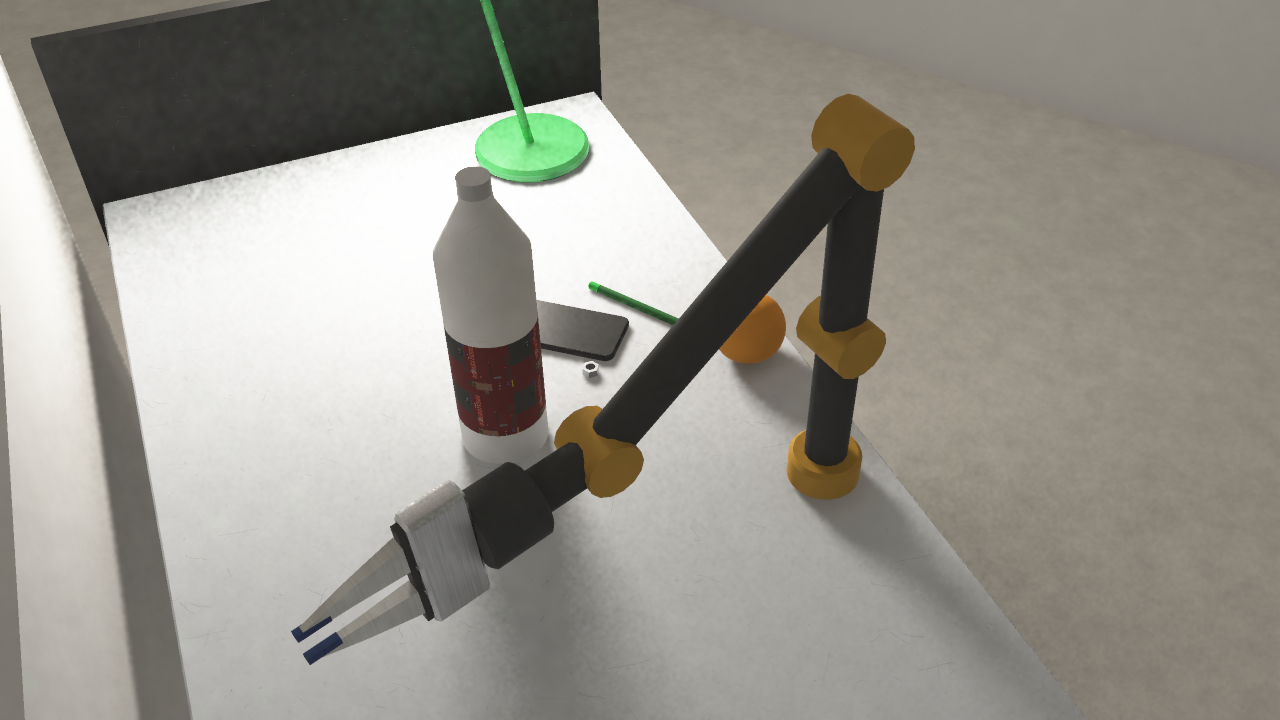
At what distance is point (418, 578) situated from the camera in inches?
37.44

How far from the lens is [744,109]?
3.497 metres

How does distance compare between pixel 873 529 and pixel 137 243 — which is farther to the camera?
pixel 137 243

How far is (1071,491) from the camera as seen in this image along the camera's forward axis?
7.927 ft

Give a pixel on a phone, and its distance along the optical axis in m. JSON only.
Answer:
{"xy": [580, 331], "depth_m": 1.340}

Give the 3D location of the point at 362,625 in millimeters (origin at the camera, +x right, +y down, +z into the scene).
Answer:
(-215, 205, 941)

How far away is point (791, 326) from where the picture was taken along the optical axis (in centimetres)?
279.5

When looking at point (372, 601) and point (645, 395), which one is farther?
point (372, 601)

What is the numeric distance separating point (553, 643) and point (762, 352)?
392 mm

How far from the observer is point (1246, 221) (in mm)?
3068

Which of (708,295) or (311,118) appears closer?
(708,295)

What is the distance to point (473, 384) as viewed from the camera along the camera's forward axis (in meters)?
1.138

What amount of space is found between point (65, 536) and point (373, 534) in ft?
0.888

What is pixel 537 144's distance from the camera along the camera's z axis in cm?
160.2

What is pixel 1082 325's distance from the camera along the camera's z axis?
2.784 meters

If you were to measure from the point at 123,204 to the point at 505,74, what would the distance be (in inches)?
20.19

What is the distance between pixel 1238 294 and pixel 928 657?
2197 millimetres

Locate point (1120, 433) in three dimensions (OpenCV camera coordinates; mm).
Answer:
(999, 153, 2531)
